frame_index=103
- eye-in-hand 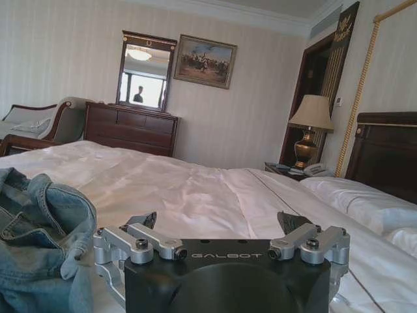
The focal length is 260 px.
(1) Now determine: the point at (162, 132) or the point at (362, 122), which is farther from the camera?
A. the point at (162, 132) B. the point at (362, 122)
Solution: A
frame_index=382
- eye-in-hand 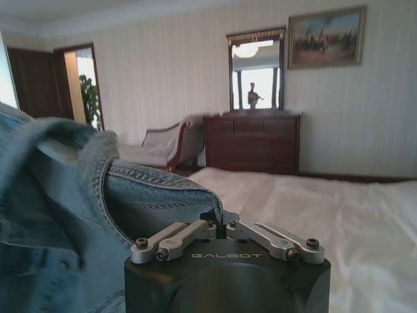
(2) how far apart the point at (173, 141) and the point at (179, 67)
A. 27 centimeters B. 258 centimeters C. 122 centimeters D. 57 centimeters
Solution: C
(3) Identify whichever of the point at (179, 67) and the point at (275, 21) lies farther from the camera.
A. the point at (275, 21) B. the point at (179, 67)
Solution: B
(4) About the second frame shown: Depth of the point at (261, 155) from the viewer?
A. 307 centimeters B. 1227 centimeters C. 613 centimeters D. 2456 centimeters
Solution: A
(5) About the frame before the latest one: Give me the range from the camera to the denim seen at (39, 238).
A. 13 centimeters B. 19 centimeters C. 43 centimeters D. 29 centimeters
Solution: C
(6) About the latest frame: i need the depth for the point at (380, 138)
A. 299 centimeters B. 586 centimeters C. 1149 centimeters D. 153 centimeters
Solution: A
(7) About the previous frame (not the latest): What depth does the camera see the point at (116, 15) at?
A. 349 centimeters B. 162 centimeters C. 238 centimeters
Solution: A
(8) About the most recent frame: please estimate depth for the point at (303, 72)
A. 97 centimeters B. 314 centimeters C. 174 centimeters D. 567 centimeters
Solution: B
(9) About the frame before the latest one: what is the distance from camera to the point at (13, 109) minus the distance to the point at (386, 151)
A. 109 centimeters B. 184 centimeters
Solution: B
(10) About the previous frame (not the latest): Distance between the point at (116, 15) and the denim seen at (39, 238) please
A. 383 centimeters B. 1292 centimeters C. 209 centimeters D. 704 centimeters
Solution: A
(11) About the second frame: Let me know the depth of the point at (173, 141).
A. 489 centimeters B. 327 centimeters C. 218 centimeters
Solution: B
